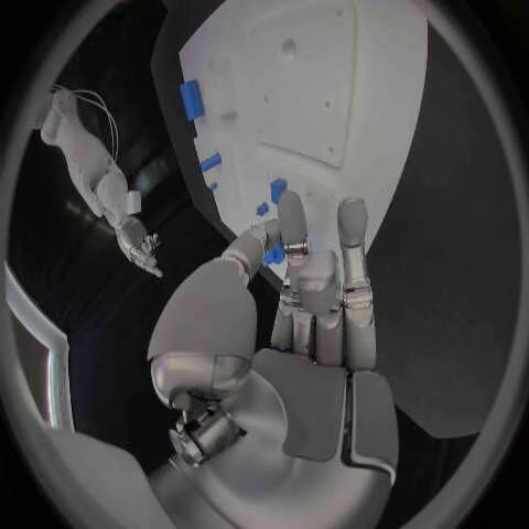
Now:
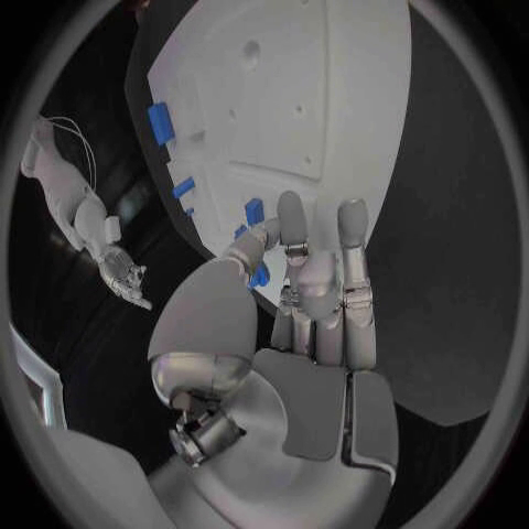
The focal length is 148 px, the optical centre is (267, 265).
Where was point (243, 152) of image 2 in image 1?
[272, 135]
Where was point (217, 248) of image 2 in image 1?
[237, 225]
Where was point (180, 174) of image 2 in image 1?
[206, 150]
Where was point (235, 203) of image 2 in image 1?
[260, 181]
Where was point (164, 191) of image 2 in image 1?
[187, 165]
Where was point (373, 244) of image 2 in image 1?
[383, 234]
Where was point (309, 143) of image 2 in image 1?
[333, 136]
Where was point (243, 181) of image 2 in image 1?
[269, 162]
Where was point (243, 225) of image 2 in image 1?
[264, 203]
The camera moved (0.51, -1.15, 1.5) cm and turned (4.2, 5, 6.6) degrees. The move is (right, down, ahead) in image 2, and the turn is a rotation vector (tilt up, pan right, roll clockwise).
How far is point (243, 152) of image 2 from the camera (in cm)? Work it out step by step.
Match in image 1: (272, 135)
Lens distortion: too large to triangulate
Depth by eye ≈ 12.7 cm
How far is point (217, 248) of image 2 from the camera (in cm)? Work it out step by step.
Match in image 1: (237, 225)
Lens distortion: too large to triangulate
Depth by eye ≈ 33.6 cm
